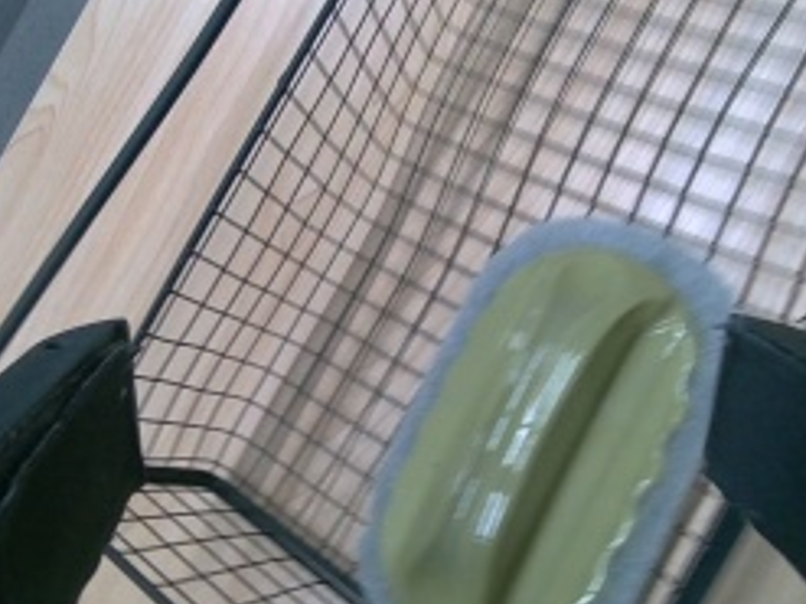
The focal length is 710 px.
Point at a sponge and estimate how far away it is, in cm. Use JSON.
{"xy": [540, 471], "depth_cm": 17.5}
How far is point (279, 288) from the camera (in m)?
0.275
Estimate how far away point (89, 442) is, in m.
0.082
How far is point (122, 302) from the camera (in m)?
0.309
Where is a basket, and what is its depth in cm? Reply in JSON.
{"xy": [713, 83], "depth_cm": 22.4}
